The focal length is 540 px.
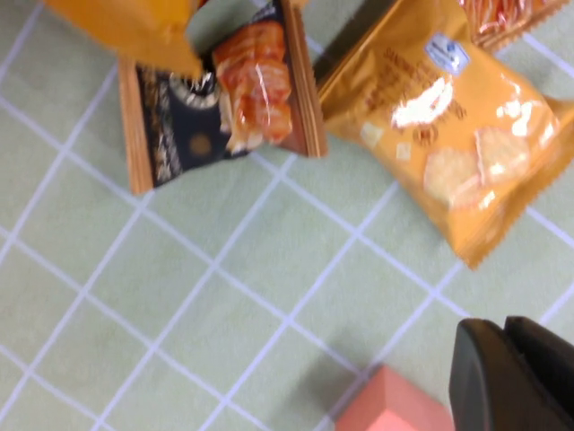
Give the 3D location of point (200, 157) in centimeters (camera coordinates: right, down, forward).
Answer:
(-3.0, -2.3, 19.2)

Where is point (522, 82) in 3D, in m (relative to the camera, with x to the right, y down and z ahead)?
(0.075, -0.044, 0.172)

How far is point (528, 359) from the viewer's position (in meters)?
0.094

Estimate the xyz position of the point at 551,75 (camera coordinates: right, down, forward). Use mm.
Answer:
(96, -53, 197)

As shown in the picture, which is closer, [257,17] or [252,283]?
[257,17]

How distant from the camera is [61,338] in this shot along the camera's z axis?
24.4cm

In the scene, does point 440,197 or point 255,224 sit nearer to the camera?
point 440,197

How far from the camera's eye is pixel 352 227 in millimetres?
216

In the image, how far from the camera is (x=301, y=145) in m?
0.188

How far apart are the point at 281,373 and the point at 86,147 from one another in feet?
0.417

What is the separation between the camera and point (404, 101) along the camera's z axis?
0.582 ft

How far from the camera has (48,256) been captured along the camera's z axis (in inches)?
9.43

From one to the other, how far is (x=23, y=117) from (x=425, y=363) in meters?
0.201

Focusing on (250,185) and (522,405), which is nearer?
(522,405)

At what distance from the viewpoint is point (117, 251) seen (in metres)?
0.232

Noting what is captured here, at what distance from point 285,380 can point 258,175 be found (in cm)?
8.9

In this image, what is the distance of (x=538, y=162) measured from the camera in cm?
18.1

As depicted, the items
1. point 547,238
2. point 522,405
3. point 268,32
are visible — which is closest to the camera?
point 522,405

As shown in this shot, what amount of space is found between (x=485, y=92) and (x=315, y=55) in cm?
6.5

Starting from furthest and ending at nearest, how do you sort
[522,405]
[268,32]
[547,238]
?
[547,238]
[268,32]
[522,405]

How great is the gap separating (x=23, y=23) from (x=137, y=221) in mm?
97

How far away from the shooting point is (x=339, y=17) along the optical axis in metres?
0.202

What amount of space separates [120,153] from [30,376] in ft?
0.370
